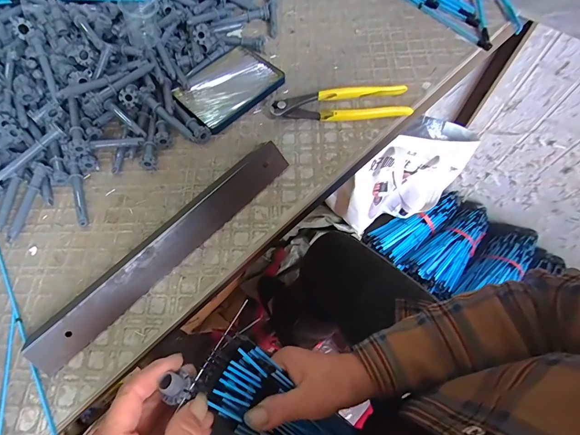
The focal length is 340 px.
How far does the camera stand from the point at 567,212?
846 mm

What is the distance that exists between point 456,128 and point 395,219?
0.978 ft

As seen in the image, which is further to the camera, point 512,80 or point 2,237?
point 512,80

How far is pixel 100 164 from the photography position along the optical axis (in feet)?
1.30

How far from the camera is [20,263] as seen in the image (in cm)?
34.1

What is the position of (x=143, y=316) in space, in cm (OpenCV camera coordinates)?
(-14.5, 9.8, 31.8)

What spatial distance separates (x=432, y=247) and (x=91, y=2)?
2.931ft

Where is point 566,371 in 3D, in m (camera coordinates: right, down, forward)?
(0.167, 0.094, 0.223)

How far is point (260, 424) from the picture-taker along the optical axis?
0.26 meters

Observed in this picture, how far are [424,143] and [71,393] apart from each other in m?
0.72

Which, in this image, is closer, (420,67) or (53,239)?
(53,239)

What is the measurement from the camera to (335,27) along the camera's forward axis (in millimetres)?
498

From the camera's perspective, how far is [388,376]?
12.13 inches

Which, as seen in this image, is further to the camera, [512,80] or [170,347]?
[170,347]

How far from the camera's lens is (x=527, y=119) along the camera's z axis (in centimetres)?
77.1

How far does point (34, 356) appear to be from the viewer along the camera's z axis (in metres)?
0.28

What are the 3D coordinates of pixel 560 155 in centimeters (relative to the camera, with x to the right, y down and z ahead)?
(56.6, -13.2, 77.2)

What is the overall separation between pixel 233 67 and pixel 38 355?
41.2 centimetres

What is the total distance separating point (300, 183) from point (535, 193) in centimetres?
75.4

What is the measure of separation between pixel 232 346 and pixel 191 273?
11.1cm

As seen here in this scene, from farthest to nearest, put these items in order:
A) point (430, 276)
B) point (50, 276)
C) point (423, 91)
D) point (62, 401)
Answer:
1. point (430, 276)
2. point (423, 91)
3. point (50, 276)
4. point (62, 401)

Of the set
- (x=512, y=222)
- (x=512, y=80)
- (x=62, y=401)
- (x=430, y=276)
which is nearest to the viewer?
(x=62, y=401)

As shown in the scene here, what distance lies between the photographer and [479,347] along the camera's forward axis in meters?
0.31
